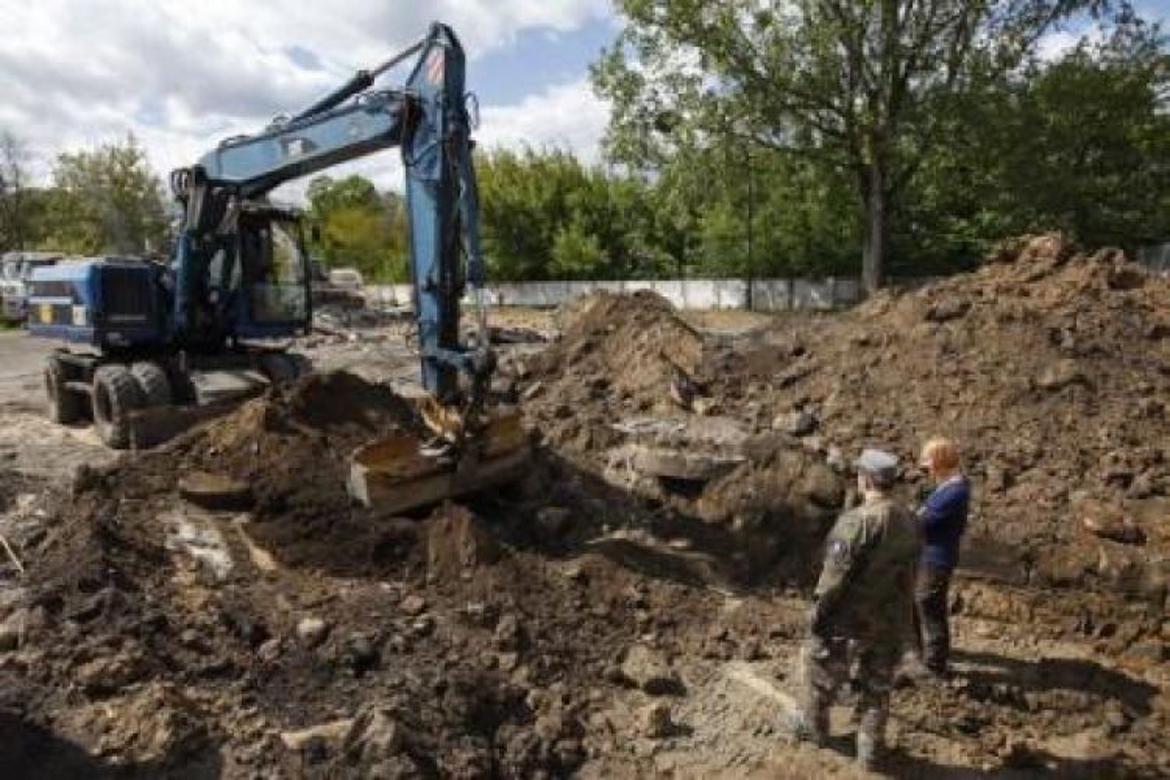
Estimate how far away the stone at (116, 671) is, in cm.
534.8
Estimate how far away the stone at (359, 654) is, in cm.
582.8
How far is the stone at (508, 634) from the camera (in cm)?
616.4
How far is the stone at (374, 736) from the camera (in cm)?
486.3
